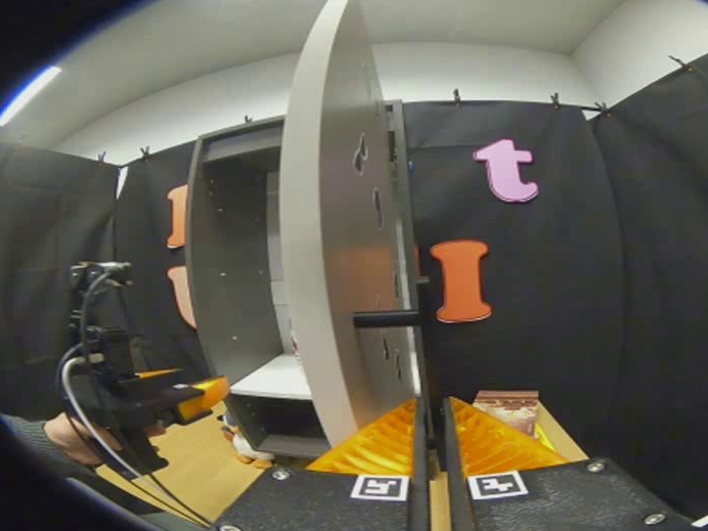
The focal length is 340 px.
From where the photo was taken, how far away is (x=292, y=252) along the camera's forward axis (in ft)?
0.427

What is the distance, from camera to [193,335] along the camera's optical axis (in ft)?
3.377

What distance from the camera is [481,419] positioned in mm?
112

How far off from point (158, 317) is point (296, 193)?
3.939ft

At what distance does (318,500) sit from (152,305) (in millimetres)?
1261

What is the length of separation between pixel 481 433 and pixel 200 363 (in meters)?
1.154

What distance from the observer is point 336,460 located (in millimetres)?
89

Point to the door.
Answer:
[330, 237]

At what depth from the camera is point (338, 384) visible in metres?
0.132

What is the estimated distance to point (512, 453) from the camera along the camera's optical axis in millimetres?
81

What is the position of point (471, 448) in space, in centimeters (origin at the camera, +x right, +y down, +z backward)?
(3.7, 7.2, -9.0)

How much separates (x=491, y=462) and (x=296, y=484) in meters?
0.060

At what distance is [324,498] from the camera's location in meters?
0.063

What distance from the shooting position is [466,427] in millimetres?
108

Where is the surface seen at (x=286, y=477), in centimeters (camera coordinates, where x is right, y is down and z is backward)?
(-2.3, 6.6, -7.2)
